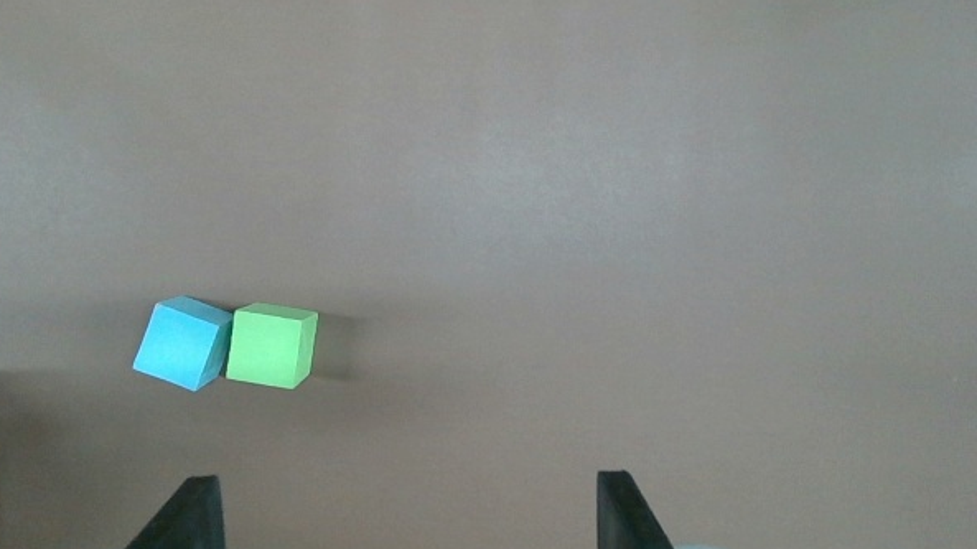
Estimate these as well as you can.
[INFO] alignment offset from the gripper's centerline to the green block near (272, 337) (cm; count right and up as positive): (-14.0, -5.9)
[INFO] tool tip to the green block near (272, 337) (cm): 40.7
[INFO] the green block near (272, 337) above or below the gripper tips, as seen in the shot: above
